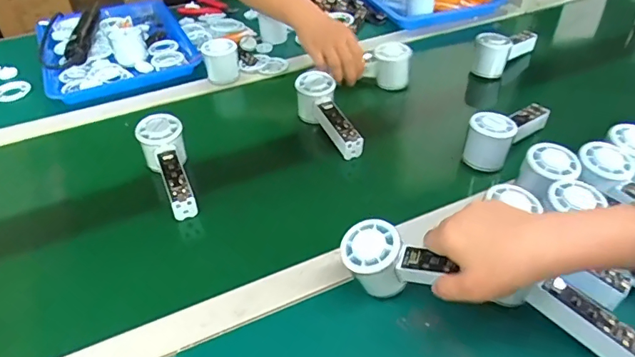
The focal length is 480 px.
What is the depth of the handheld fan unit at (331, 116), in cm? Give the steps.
Edge pixels: (304, 72), (347, 160)
True span ≈ 14.1 cm
Span in pixels = sqrt((347 - 304)^2 + (160 - 72)^2) = 98 px
Depth = focal length * true span / span in pixels = 480 * 14.1 / 98 = 69.1 cm
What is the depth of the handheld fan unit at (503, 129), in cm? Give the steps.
Edge pixels: (470, 167), (537, 103)
True span ≈ 12.6 cm
Span in pixels = sqrt((537 - 470)^2 + (167 - 103)^2) = 93 px
Depth = focal length * true span / span in pixels = 480 * 12.6 / 93 = 65.0 cm
